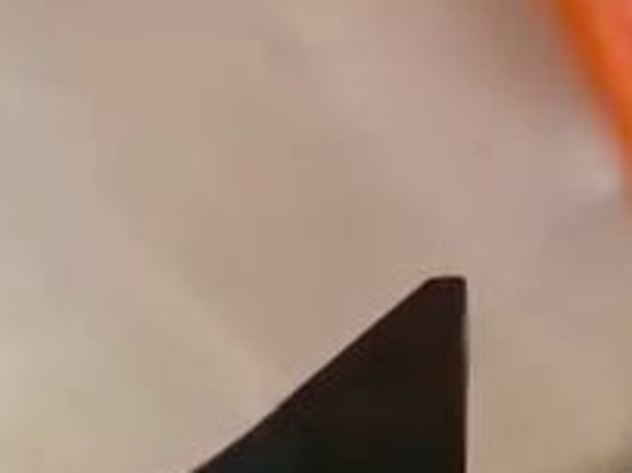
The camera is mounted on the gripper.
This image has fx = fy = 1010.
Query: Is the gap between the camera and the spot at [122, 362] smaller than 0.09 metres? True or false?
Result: False.
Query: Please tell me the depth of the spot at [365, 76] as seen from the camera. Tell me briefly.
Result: Roughly 0.193 metres from the viewpoint.
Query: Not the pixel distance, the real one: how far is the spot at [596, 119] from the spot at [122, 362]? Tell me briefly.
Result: Estimated: 0.110 metres.
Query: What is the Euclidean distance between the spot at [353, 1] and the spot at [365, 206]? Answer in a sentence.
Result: That's roughly 0.044 metres.
